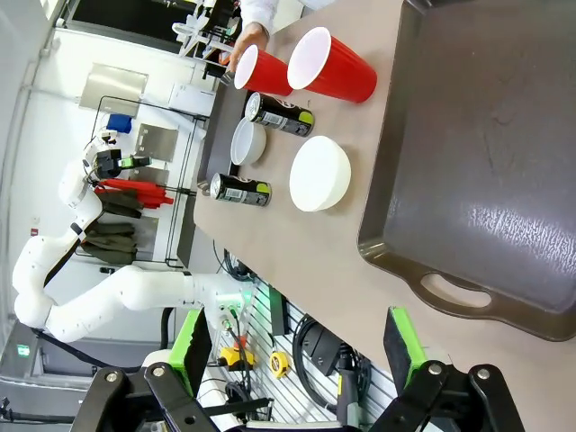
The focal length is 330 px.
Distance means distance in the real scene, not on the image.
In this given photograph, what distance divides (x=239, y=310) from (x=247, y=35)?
0.781m

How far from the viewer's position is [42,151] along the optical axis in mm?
2784

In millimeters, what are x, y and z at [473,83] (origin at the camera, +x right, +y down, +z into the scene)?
(206, -159, 307)

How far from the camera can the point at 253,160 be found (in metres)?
0.708

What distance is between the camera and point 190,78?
3384 millimetres

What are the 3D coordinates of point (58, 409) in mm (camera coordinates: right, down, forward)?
(-2748, 2185, 2676)

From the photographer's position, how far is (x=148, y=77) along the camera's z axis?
123.62 inches

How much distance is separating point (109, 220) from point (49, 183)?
3.164 ft

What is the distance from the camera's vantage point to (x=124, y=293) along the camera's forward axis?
79.6cm

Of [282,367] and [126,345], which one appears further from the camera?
[126,345]

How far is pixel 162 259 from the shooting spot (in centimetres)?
418.6

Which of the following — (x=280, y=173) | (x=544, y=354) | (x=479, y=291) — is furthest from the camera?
(x=280, y=173)

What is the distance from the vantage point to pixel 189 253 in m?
4.212

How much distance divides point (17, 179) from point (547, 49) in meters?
4.169

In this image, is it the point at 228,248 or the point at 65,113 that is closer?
the point at 228,248

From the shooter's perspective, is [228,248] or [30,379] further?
[30,379]

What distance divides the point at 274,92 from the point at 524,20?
0.497 meters

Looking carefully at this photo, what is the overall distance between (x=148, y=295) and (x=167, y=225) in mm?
3523

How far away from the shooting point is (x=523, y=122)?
257 millimetres

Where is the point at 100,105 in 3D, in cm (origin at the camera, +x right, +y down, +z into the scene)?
(-209.4, -128.4, 297.4)

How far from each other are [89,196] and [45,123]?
2.926 m

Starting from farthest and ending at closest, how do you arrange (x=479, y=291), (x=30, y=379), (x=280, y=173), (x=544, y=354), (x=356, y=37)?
(x=30, y=379), (x=280, y=173), (x=356, y=37), (x=479, y=291), (x=544, y=354)

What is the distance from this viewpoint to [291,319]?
0.793 metres
